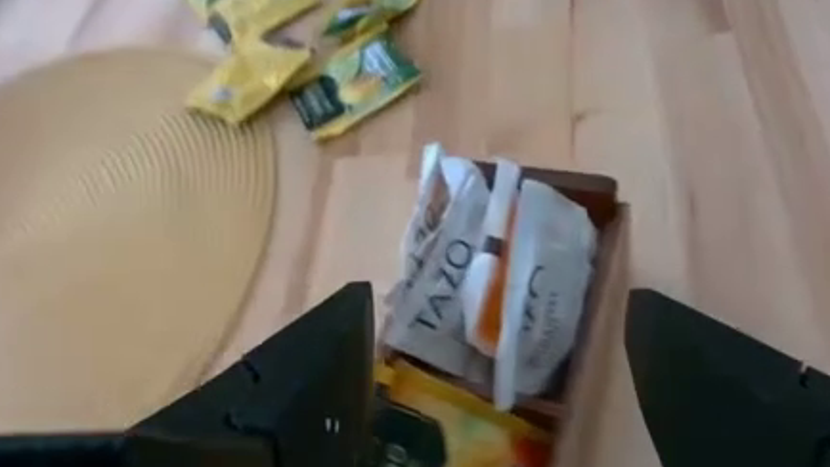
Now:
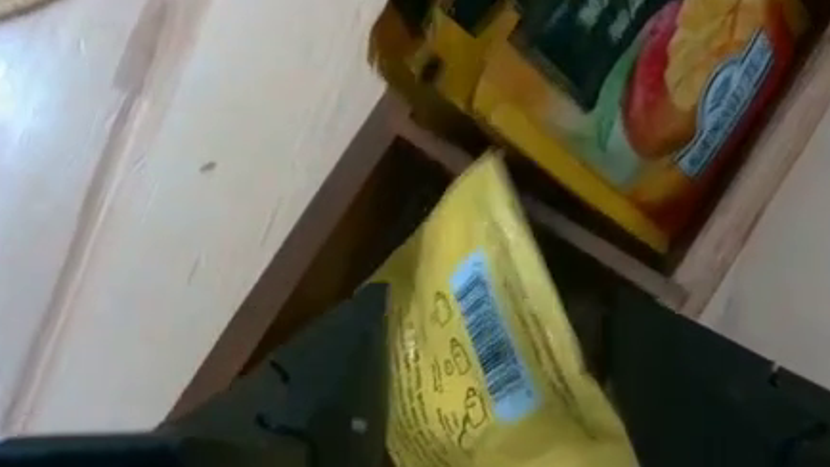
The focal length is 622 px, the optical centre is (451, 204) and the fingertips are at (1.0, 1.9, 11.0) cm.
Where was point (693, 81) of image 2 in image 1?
out of view
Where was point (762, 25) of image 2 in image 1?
[512, 464]
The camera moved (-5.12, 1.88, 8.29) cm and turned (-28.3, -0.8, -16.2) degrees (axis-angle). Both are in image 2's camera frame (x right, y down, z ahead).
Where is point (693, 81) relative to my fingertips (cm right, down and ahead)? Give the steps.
Same point in image 1: out of view, so can't triangulate
Depth ≈ 11.6 cm
Right of the camera = (x - centre x) * depth / focal length = (693 - 451) * 11.6 / 622 = 4.5 cm
Down from the camera = (y - centre y) * depth / focal length = (81 - 204) * 11.6 / 622 = -2.3 cm
Offset = (right, down, depth) - fingertips = (4.5, -2.3, 11.6) - (1.0, 1.9, 11.0) = (3.5, -4.2, 0.6) cm
Would closing now pinch that exact spot? no
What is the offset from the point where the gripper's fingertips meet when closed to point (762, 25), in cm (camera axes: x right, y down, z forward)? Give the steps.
Same point in image 1: (512, 464)
Lens distortion: small
With the camera's turn undone = (512, 464) rotated by (28.3, 0.8, 16.2) degrees = (488, 154)
Parallax in x = 488 - 762 = -274 px
Pixels from centre = 488 - 451 = 37 px
Depth = (focal length * move right - pixels from centre * move ahead) / parallax = (622 * (-5.12) - 37 * 8.29) / (-274) = (-3184.64 - 306.73) / (-274) = -3491.37 / (-274) = 12.7 cm
Right of the camera = (x - centre x) * depth / focal length = (762 - 451) * 12.7 / 622 = 6.3 cm
Down from the camera = (y - centre y) * depth / focal length = (25 - 204) * 12.7 / 622 = -3.7 cm
Offset = (right, down, depth) - fingertips = (6.3, -3.7, 12.7) - (1.0, 1.9, 11.0) = (5.3, -5.6, 1.7) cm
Would closing now pinch that exact spot? no
